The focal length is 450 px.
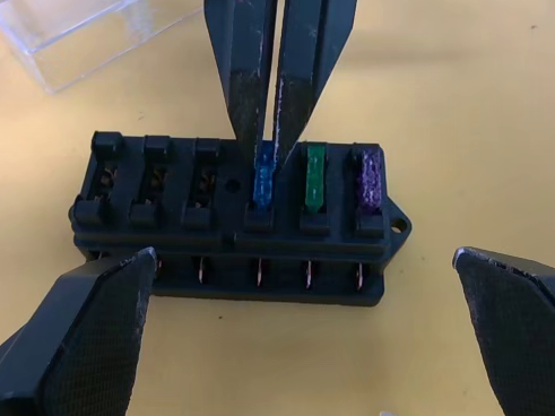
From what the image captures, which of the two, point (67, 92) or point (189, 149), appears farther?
point (67, 92)

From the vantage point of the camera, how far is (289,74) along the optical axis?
103 millimetres

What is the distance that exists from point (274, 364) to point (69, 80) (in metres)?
0.142

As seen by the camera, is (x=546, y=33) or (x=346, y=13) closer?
(x=346, y=13)

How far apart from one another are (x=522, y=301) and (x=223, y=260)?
0.082 metres

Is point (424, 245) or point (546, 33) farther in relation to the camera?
point (546, 33)

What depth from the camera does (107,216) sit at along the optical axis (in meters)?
0.128

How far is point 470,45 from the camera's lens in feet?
0.634

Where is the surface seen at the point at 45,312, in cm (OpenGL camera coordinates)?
(-3.5, -1.6, -6.5)

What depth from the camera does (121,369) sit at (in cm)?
7.7

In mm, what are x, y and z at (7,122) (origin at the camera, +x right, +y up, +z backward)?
(-108, 34, -174)

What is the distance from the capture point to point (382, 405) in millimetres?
122

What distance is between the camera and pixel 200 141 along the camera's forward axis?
0.136m

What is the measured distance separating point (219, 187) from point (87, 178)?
0.041 metres

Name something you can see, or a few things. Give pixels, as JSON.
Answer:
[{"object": "clear cover", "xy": [88, 15]}]

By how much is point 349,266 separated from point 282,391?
42mm

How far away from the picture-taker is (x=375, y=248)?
0.405ft

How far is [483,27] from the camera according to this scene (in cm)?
19.9
